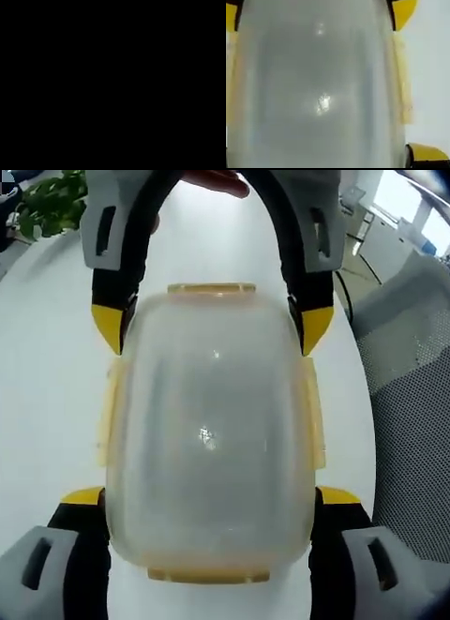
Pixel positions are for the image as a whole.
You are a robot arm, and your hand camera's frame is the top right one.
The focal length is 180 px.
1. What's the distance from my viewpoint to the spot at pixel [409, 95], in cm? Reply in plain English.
The estimated depth of the spot at pixel [409, 95] from the camera is 18.4 cm.
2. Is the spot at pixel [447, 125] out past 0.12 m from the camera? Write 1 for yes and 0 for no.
1
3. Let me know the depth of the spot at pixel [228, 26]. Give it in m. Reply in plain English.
The spot at pixel [228, 26] lies at roughly 0.121 m from the camera.
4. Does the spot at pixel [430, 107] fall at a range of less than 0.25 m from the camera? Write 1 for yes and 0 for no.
1
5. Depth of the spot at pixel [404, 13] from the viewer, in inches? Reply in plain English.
The estimated depth of the spot at pixel [404, 13] from the camera is 4.8 in.
